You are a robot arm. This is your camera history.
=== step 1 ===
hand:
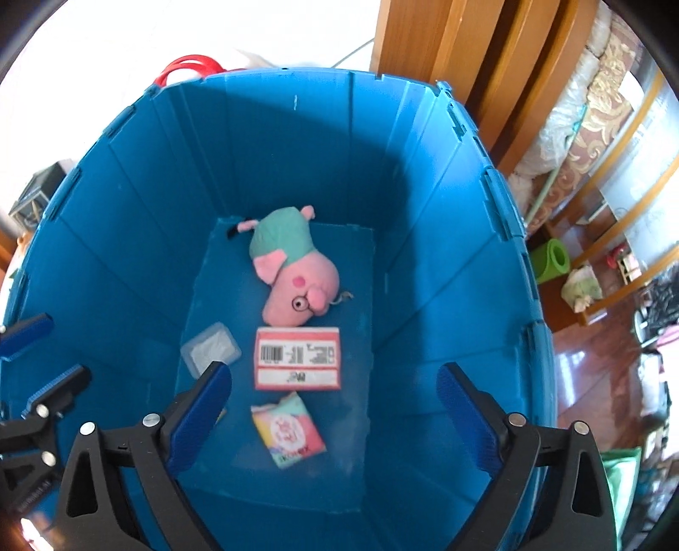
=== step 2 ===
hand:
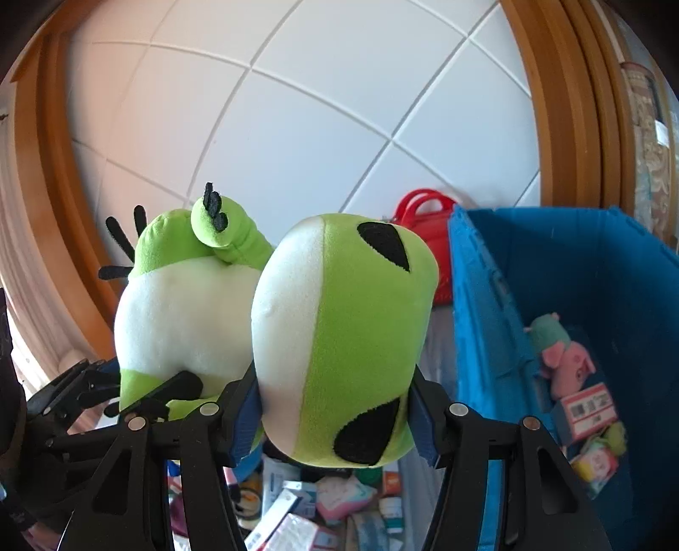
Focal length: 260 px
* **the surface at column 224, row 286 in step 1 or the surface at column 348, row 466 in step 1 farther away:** surface at column 224, row 286 in step 1
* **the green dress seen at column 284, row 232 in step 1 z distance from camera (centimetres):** 33.1
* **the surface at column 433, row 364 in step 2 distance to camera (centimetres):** 49.7
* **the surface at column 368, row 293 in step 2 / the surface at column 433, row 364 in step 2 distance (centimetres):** 48.2
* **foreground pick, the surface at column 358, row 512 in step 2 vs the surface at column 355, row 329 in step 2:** surface at column 355, row 329 in step 2
